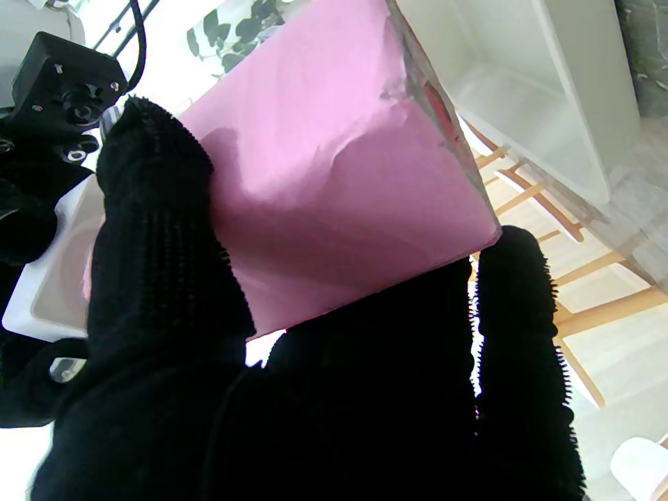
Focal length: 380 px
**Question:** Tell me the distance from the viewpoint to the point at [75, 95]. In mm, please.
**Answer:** 194 millimetres

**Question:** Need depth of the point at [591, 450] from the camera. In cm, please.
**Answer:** 31.4 centimetres

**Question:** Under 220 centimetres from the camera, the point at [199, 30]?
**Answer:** yes

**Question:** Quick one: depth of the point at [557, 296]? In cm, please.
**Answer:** 39.8 centimetres

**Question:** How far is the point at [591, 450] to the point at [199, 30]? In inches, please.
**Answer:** 46.6 inches

